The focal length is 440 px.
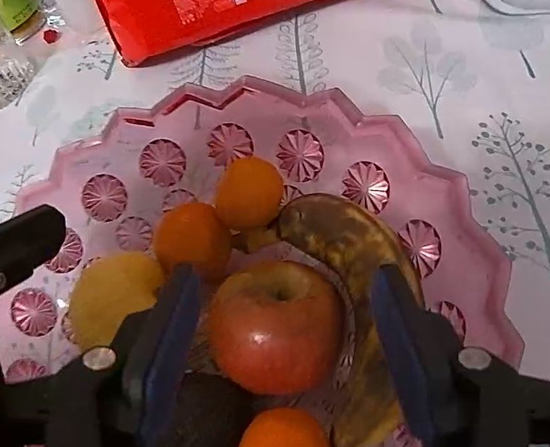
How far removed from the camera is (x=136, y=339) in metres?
0.09

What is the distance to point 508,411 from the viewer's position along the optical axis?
6.4cm

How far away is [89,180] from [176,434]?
159 millimetres

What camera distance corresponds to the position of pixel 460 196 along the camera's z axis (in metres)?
0.18

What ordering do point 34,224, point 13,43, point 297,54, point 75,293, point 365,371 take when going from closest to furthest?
point 34,224 < point 365,371 < point 75,293 < point 297,54 < point 13,43

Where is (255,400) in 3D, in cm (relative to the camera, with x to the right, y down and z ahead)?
(-0.9, 8.5, 19.8)

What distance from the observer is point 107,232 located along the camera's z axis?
25.6 centimetres

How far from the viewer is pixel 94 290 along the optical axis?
0.20 meters

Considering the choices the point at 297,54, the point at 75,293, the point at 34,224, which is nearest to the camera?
the point at 34,224

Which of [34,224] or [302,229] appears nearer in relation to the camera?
[34,224]

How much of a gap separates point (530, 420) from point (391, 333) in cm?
3.9

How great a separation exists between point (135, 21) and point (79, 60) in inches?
4.68

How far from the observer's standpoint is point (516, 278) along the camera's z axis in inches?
8.85

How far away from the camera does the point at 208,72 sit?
349 millimetres

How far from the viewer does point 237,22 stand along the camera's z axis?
335 millimetres

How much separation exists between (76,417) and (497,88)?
32.4 centimetres

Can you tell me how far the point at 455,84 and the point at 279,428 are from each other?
262mm

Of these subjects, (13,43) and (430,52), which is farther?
(13,43)

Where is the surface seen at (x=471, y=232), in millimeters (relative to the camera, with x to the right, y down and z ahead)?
(86, 6, 179)

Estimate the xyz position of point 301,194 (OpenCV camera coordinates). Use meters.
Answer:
(0.015, -0.016, 0.246)

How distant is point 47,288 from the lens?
235 millimetres

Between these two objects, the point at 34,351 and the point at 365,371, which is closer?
the point at 365,371

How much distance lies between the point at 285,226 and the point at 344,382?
0.279 feet
